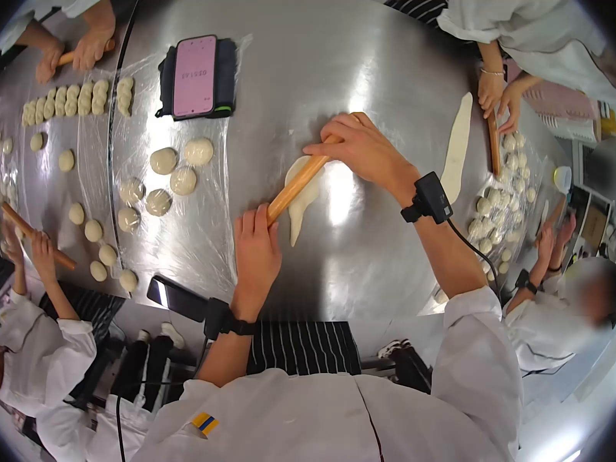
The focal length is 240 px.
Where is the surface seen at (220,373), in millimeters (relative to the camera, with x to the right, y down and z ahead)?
(-146, 241, 325)

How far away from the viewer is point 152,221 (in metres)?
0.408

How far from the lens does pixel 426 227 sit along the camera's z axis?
338 mm

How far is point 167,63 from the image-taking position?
0.280 m

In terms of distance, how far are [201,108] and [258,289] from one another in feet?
1.065

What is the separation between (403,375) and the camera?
1.666m

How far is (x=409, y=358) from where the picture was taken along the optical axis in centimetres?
177.8

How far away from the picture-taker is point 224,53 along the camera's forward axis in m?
0.301

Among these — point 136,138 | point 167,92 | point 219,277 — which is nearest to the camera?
point 167,92

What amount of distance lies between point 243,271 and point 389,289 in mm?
416

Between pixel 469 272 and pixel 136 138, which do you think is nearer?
pixel 469 272

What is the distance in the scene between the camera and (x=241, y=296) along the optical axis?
384 mm

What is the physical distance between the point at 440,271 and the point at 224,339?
0.385 meters

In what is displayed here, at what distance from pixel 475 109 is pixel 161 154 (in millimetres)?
741

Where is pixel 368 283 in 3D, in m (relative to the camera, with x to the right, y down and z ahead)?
(0.160, 0.138, 0.596)

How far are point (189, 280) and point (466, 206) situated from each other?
29.66 inches

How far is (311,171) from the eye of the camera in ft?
1.314

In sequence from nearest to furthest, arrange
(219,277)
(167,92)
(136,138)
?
(167,92)
(136,138)
(219,277)

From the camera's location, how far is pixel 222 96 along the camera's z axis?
0.332 metres

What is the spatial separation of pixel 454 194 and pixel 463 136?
0.496ft

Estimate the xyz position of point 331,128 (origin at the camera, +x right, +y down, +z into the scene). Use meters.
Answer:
(0.040, -0.169, 0.363)

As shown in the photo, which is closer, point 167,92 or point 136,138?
point 167,92

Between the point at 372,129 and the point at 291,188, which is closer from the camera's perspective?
the point at 372,129
